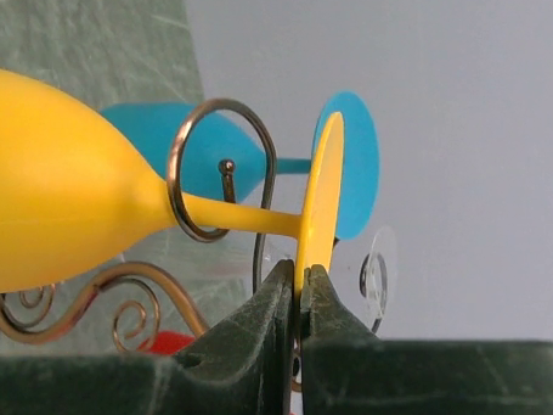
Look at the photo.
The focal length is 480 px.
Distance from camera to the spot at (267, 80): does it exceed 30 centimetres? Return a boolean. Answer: True
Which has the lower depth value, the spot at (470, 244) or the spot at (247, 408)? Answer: spot at (247, 408)
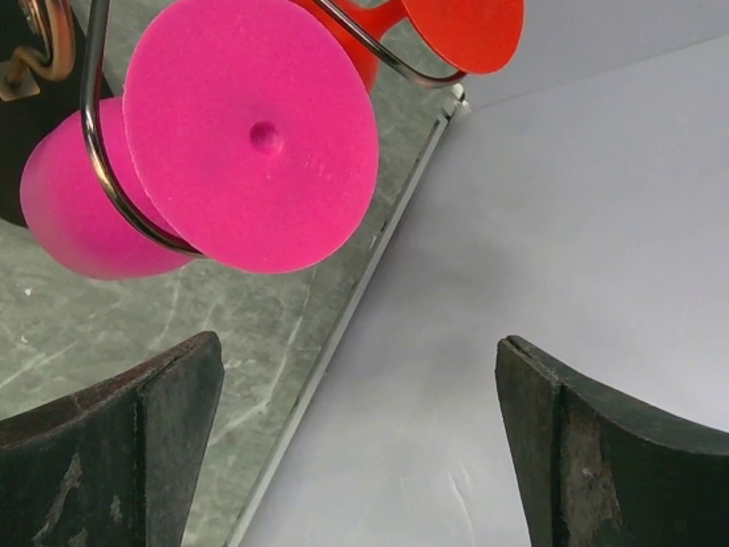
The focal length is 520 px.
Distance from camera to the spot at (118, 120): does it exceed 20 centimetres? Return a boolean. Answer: False
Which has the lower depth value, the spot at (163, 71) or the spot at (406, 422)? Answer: spot at (163, 71)
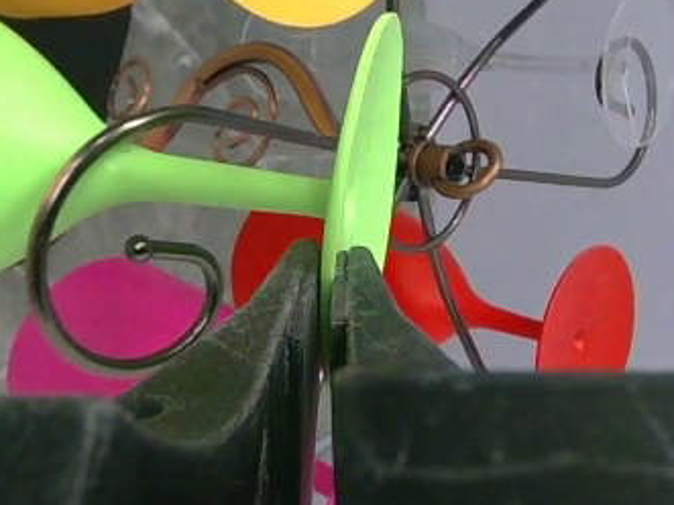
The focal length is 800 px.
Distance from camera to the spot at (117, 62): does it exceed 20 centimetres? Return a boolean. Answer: True
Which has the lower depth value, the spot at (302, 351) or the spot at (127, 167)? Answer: spot at (302, 351)
